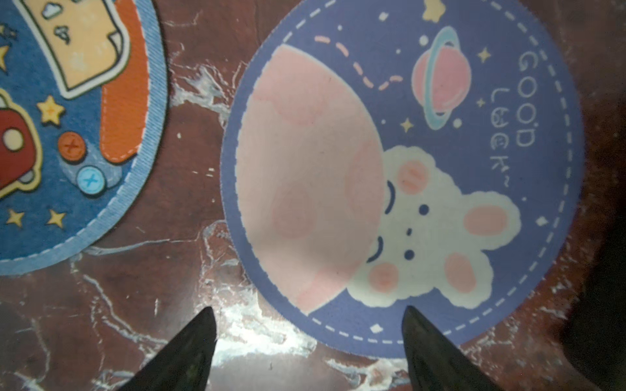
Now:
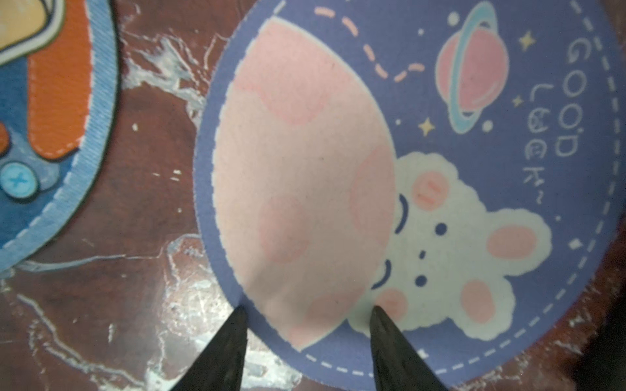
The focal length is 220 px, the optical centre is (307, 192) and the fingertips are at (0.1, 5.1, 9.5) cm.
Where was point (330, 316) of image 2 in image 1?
[332, 285]
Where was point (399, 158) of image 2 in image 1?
[385, 151]
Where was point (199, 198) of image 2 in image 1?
[224, 187]
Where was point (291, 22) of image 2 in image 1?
[296, 48]
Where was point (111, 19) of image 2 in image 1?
[163, 55]
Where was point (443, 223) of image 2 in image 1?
[425, 205]
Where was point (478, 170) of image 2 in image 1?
[452, 159]
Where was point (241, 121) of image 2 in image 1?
[258, 124]
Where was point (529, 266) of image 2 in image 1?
[503, 241]
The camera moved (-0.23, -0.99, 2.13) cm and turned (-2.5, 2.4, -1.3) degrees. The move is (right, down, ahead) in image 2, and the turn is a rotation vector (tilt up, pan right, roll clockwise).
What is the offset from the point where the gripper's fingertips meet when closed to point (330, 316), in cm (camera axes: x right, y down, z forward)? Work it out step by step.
Same point in image 1: (332, 285)
Lens distortion: small
Corrected for the turn = (332, 285) rotated by (2.5, -2.4, 1.3) degrees = (320, 274)
Disparity in y = 274 - 316 = -42 px
Pixels from centre = 274 - 192 = 82 px
Depth = (focal length · move down - pixels from centre · move ahead) / disparity = (220 · (-0.99) - 82 · 2.13) / (-42) = (-217.8 - 174.66) / (-42) = -392.46 / (-42) = 9.3 cm
Right of the camera ≈ 1.0 cm
Down from the camera ≈ 4.9 cm
Offset = (right, down, depth) - fingertips = (1.0, 4.9, 9.3) - (0.1, 5.1, 9.5) = (0.9, -0.2, -0.2) cm
Between the fingers? yes
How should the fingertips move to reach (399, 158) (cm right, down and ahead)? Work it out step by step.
Same point in image 1: (385, 151)
Lens distortion: small
Corrected for the turn = (385, 151) rotated by (2.5, -2.4, 1.3) degrees = (376, 143)
Disparity in x = 376 - 399 = -23 px
Pixels from centre = 376 - 307 = 69 px
Depth = (focal length · move right - pixels from centre · move ahead) / disparity = (220 · (-0.23) - 69 · 2.13) / (-23) = (-50.6 - 146.97) / (-23) = -197.57 / (-23) = 8.6 cm
Right of the camera = (x - centre x) · depth / focal length = (399 - 307) · 8.6 / 220 = 3.6 cm
Down from the camera = (y - centre y) · depth / focal length = (158 - 192) · 8.6 / 220 = -1.3 cm
Offset = (right, down, depth) - fingertips = (3.6, -1.3, 8.6) - (0.1, 5.1, 9.5) = (3.5, -6.4, -0.9) cm
Between the fingers? no
